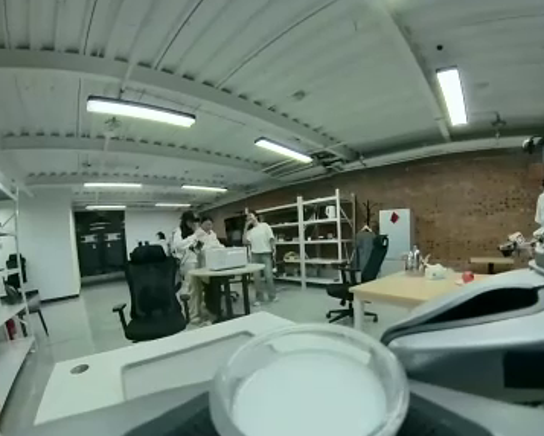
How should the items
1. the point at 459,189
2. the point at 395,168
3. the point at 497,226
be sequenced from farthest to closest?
the point at 395,168
the point at 459,189
the point at 497,226

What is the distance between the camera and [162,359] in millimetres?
389

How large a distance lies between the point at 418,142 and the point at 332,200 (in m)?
1.508

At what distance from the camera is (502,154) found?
2.044 m

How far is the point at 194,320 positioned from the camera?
86.13 inches

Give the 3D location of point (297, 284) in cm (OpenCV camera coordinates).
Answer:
(44.3, 116.4, 391.3)

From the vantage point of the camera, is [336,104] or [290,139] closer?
[336,104]

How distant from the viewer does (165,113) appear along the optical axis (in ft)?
6.099

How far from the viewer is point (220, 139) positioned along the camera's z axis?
309.1 cm

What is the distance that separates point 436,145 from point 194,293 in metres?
3.336

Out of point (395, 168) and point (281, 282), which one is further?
point (281, 282)

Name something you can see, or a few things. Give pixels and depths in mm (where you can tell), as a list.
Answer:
- cup (308, 407)
- brick wall (465, 209): 2327 mm

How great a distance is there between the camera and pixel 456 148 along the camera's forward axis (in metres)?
2.316

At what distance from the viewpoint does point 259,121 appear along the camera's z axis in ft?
7.681

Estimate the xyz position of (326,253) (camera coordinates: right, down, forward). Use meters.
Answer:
(0.925, 0.594, 3.782)

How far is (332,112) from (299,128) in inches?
17.43

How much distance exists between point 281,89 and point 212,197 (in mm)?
3358

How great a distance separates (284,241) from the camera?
395.6 centimetres
